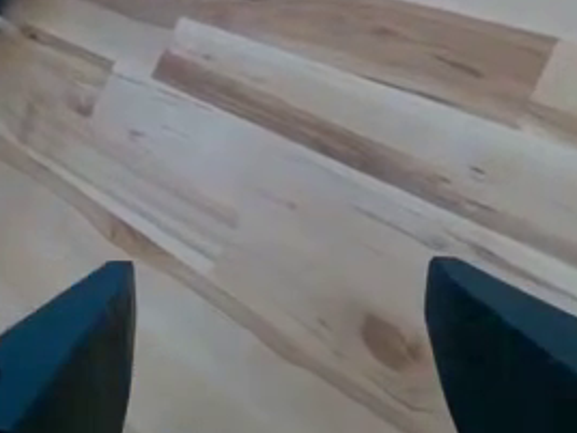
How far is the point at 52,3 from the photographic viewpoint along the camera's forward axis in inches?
20.54

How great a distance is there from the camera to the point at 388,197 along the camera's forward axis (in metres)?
0.337

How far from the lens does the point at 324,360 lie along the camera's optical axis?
0.338 meters

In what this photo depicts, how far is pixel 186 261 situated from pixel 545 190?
19.3cm

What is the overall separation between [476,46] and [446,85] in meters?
0.022

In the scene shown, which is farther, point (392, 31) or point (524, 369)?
point (392, 31)

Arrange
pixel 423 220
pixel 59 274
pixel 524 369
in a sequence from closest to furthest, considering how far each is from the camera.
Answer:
pixel 524 369
pixel 423 220
pixel 59 274

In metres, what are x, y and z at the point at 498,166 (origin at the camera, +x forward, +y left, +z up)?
(0.312, -0.090, 0.022)

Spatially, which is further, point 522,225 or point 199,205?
point 199,205

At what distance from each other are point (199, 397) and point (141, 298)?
0.232 feet

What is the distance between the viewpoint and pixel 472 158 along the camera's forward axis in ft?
1.048

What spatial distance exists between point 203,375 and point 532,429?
30.7 cm

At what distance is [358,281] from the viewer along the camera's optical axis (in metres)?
0.337

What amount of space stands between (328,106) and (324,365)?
0.130 m

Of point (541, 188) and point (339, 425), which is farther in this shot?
point (339, 425)

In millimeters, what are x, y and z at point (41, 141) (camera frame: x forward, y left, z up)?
(491, 179, 54)

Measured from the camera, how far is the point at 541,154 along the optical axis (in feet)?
0.997

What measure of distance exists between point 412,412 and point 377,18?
192mm

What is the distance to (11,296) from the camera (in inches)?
18.59

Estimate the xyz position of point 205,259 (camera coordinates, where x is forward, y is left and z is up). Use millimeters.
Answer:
(388, 47, -24)

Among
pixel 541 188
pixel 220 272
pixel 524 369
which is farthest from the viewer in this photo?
pixel 220 272

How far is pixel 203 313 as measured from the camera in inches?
14.98

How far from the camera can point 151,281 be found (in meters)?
0.406
